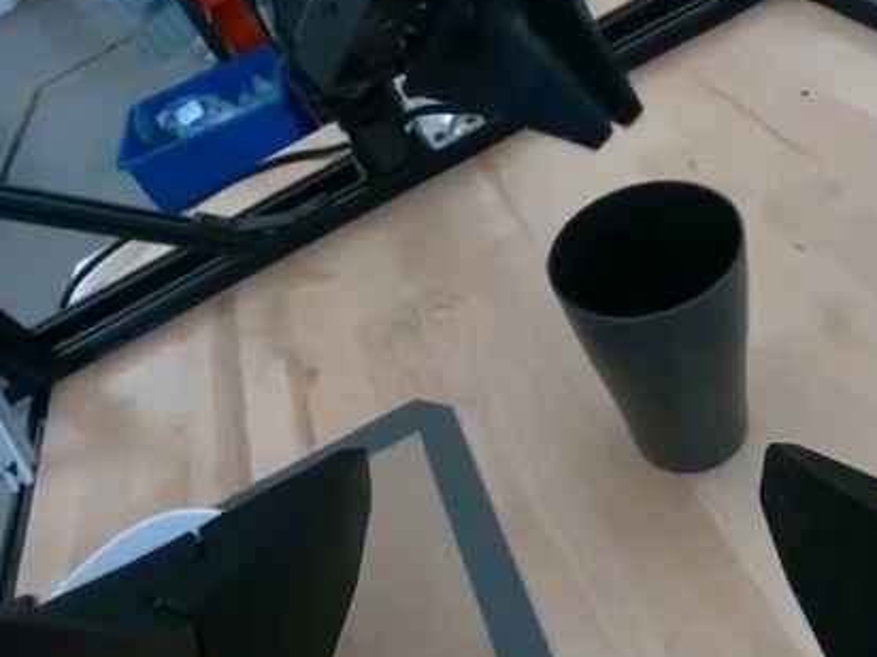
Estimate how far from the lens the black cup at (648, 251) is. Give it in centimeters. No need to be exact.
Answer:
31 centimeters
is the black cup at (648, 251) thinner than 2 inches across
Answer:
no
